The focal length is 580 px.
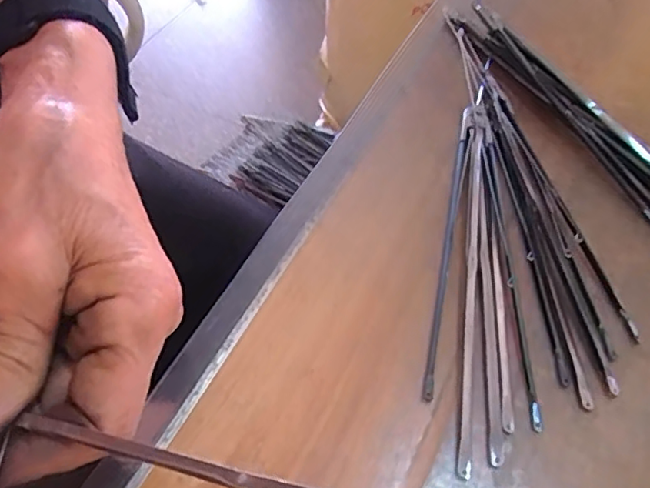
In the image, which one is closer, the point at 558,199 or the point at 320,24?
the point at 558,199

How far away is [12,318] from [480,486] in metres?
0.17

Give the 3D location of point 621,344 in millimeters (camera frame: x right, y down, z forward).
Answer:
(126, 43, 246)

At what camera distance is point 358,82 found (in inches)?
38.30

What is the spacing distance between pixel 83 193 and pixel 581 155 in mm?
252

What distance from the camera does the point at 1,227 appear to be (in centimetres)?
17.5

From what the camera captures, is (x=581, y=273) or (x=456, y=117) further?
(x=456, y=117)

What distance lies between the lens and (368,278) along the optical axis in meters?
0.26

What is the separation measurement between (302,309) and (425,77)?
17.5 centimetres

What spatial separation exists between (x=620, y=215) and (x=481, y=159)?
0.07m

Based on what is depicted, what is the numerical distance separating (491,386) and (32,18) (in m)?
0.23

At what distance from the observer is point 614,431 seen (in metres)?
0.23

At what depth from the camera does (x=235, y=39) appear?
1368 mm

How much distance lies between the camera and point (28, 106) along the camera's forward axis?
0.636 feet

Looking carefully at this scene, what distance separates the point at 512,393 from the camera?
0.23 m

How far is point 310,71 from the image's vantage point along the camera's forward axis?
4.327ft

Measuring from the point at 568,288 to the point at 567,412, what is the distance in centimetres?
5.8

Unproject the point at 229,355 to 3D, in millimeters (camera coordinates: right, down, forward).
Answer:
(-38, 44, 233)

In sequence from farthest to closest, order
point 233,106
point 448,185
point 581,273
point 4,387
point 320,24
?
point 320,24 > point 233,106 > point 448,185 > point 581,273 > point 4,387

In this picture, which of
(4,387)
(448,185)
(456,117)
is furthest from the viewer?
(456,117)

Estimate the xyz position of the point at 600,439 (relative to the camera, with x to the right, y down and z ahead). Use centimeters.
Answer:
(10.6, 7.5, 22.2)

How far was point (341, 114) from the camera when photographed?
3.556 ft

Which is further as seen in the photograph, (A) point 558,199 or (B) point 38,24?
(A) point 558,199
